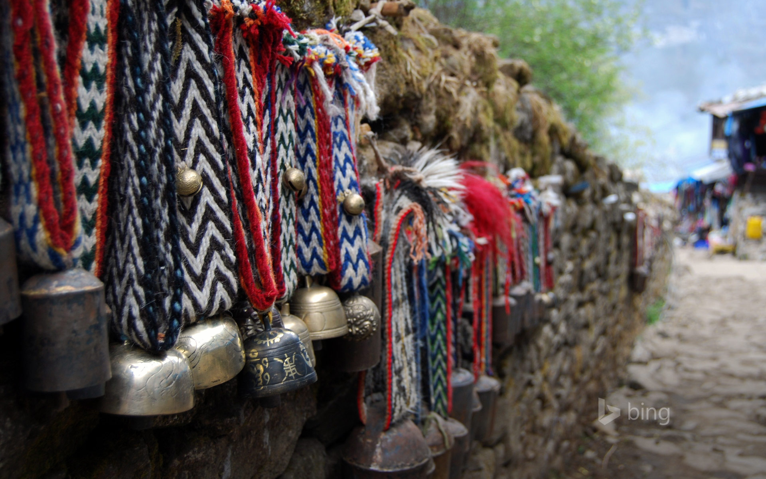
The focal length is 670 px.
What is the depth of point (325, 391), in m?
1.319
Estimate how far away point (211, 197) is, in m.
0.834
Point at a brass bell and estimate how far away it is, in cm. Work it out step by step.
Location: (66, 333)
Edges: (60, 272), (72, 398)
Span in the image = sqrt((72 - 60)**2 + (398 - 272)**2) = 127 px
True span ~ 12.9 cm
Distance from the camera = focal length * true span / span in the image = 670 * 12.9 / 127 = 68.1 cm
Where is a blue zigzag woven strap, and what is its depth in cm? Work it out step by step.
Location: (343, 187)
Edges: (338, 81), (354, 289)
Span in the image = sqrt((354 - 338)**2 + (289 - 81)**2) = 209 px
True span ~ 33.4 cm
Distance from the camera = focal length * true span / span in the image = 670 * 33.4 / 209 = 107.1 cm
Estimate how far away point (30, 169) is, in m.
0.675
